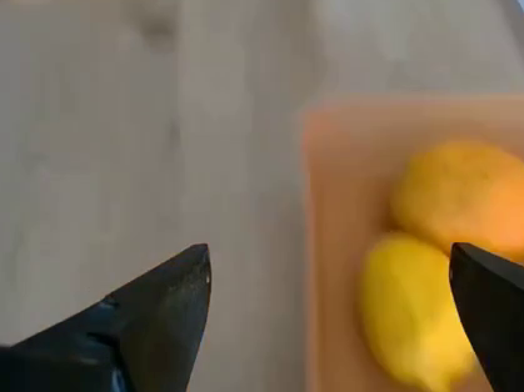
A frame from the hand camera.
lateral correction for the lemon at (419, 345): 4.2 centimeters to the right.
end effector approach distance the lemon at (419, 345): 3.8 centimeters.
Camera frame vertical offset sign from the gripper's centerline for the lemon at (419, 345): Down.
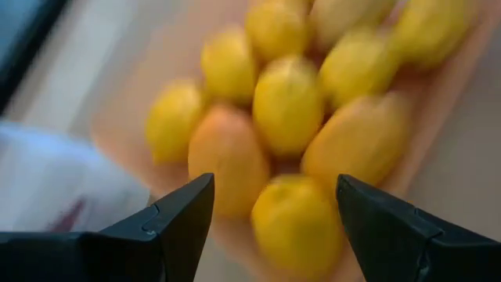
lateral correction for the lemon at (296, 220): 1.3 centimeters to the right.
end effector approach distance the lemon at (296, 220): 1.4 centimeters.
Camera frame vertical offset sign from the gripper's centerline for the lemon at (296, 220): Down.
